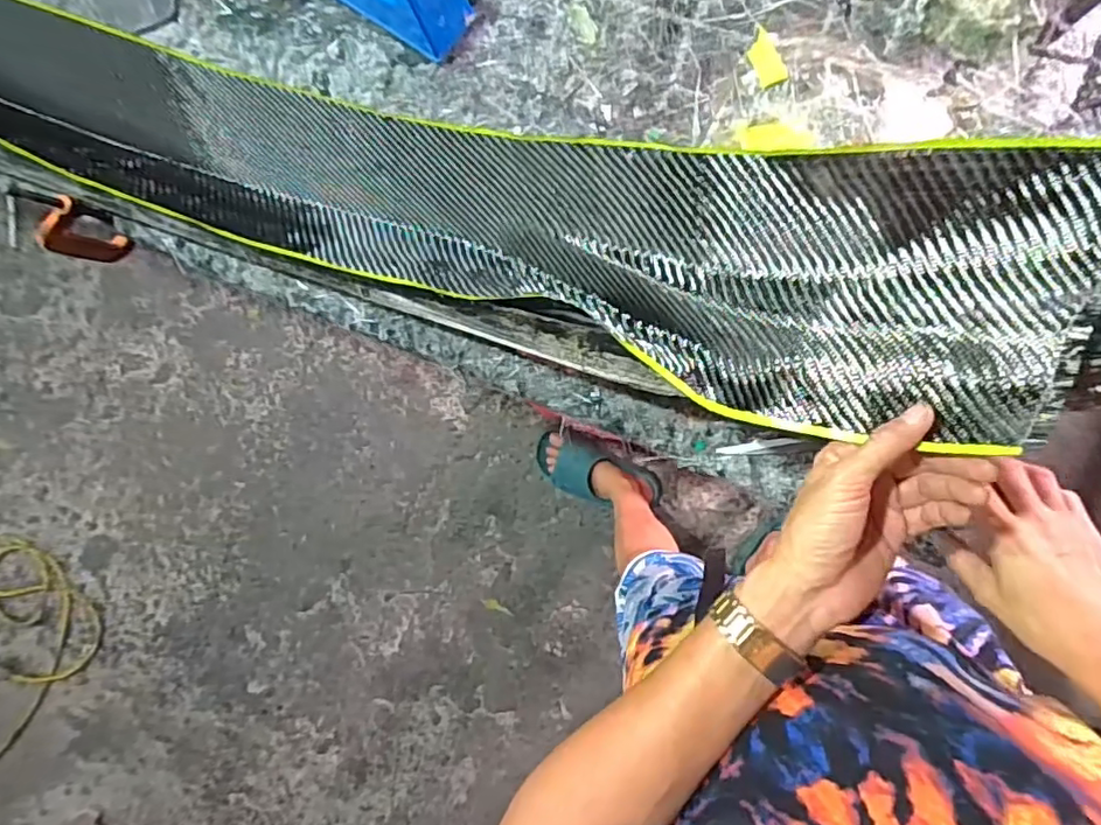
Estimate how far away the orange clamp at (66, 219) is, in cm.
63.2
